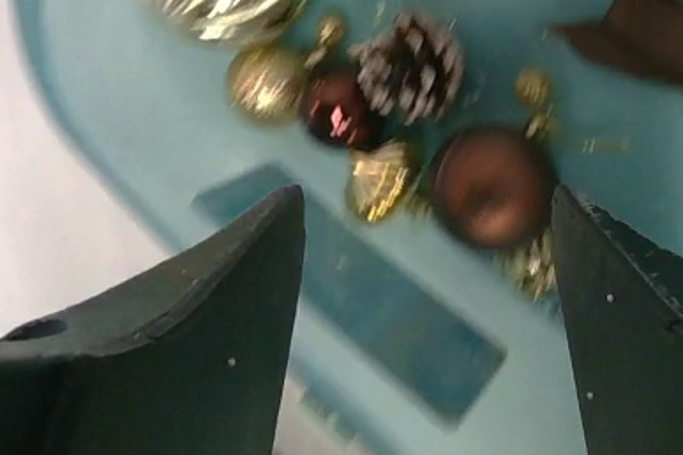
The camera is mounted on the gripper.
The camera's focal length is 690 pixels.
Query: Seen from the camera, to align the gripper with the gold ribbed ball near column 265, row 73, should I move the gripper right or left?
[a] right
[b] left
Result: b
Query: If the image were rotated 90 degrees counterclockwise, would the pinecone near column 410, row 76 be below or above the gold ribbed ball near column 265, row 73?
[a] above
[b] below
Result: a
